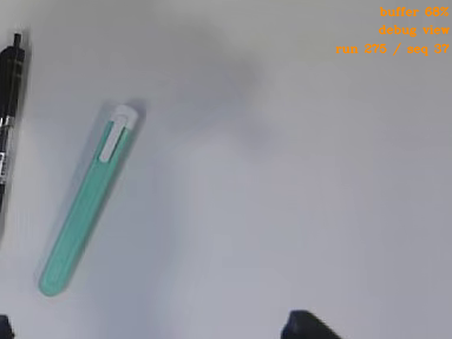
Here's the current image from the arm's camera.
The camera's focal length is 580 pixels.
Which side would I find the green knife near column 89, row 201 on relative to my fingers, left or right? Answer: left
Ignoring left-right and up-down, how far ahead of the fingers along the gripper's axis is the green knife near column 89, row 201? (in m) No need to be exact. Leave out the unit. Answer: 0.23
